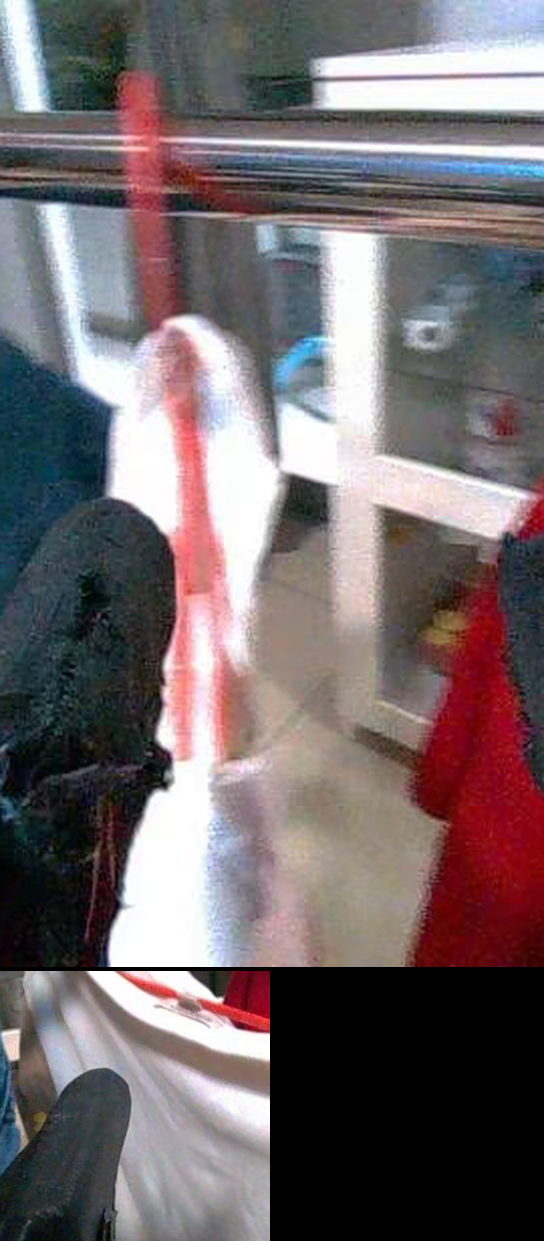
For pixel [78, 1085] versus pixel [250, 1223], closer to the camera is pixel [78, 1085].
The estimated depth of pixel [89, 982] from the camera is twenty-seven centimetres.
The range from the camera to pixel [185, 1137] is thirty centimetres.
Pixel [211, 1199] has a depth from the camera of thirty-two centimetres.
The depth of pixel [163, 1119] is thirty centimetres.
